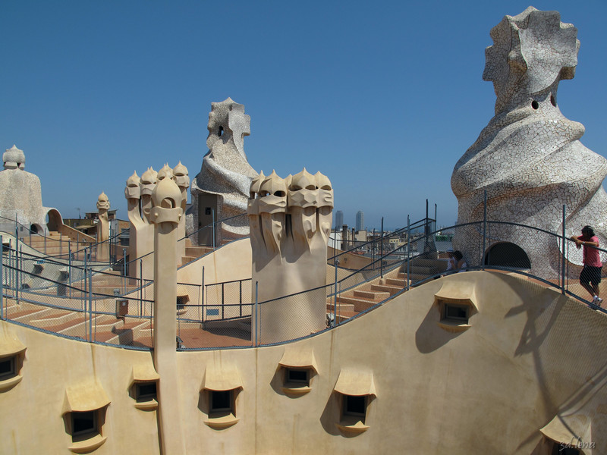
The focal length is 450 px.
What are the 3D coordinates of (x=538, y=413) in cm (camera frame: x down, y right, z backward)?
(302, 381, -734)

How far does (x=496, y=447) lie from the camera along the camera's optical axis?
766cm

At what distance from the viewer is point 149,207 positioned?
13.3 meters

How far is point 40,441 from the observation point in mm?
7059

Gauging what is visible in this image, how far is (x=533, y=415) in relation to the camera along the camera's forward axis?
738 cm

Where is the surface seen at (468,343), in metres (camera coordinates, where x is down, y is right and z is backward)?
(2.05, 2.91, -7.97)

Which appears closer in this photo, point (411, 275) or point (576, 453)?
point (576, 453)

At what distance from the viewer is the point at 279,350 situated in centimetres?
866

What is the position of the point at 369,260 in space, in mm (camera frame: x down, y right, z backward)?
(1076, 2139, -14742)

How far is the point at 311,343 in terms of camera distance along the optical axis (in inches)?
341

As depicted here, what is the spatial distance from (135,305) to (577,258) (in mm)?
9978

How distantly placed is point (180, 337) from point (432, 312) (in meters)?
5.24

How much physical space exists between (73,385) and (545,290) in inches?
311

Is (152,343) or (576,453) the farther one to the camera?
(152,343)

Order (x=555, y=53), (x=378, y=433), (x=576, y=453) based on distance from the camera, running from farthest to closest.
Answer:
(x=555, y=53)
(x=378, y=433)
(x=576, y=453)

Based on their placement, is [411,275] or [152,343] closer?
[152,343]

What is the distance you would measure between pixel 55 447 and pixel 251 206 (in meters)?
5.40

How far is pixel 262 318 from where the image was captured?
9.35 m

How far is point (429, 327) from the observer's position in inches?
324

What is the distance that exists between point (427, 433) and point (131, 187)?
421 inches

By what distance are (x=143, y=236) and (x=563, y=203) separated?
36.7 feet

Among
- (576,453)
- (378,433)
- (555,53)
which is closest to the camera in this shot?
(576,453)

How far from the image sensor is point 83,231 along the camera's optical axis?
1115 inches
